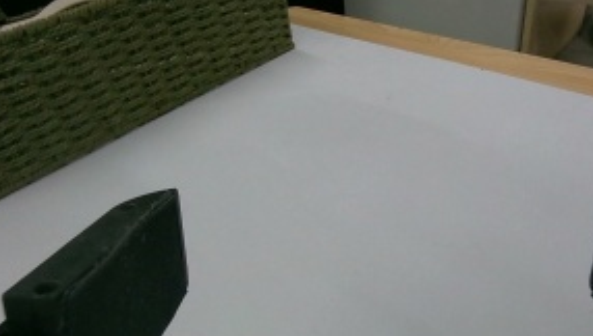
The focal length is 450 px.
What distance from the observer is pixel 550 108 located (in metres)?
0.371

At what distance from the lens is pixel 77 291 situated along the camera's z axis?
0.212 ft

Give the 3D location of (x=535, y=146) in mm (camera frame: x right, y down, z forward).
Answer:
(188, -17, 336)

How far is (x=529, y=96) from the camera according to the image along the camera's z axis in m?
0.391

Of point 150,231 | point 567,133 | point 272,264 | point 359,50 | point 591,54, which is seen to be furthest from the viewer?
point 591,54

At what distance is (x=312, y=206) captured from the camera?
1.081ft

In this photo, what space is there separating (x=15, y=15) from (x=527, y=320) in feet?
2.164

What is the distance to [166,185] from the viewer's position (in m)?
0.383

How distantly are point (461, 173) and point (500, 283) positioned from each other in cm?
10.2

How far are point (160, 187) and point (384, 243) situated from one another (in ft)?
0.638

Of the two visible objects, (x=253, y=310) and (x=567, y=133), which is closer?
(x=253, y=310)

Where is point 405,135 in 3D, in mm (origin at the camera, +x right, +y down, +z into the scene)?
(93, -27, 377)

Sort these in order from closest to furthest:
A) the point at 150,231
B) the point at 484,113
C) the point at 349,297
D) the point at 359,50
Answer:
the point at 150,231 < the point at 349,297 < the point at 484,113 < the point at 359,50

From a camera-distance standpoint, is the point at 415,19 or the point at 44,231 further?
the point at 415,19

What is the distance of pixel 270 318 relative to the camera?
0.259 metres

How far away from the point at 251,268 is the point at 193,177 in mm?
122

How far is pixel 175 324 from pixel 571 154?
0.987ft

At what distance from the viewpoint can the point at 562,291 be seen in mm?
234

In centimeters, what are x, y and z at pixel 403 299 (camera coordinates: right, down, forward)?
(6.1, 7.5, 25.1)

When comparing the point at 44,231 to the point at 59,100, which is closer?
the point at 44,231

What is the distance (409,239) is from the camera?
0.940ft

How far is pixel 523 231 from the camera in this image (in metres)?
0.273

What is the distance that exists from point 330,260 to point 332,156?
11.2cm
